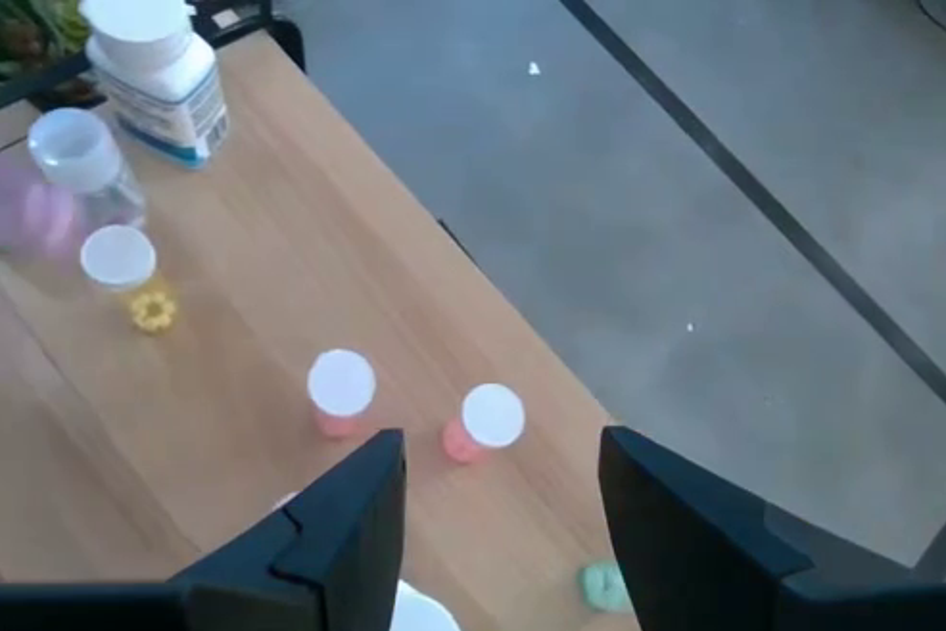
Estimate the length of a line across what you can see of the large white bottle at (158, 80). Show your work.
Actual size ≈ 5.5 cm
Edge pixels: (101, 89), (218, 71)
Size in pixels = √((218 - 101)² + (89 - 71)²) = 118 px
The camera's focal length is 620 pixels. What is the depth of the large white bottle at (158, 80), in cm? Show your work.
Distance from the camera = focal length · actual size / size in pixels = 620 · 5.5 / 118 = 28.9 cm
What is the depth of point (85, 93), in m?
0.349
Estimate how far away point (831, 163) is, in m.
1.853
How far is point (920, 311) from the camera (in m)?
1.740
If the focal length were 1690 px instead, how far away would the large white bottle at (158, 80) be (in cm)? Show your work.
Distance from the camera = focal length · actual size / size in pixels = 1690 · 5.5 / 118 = 78.8 cm
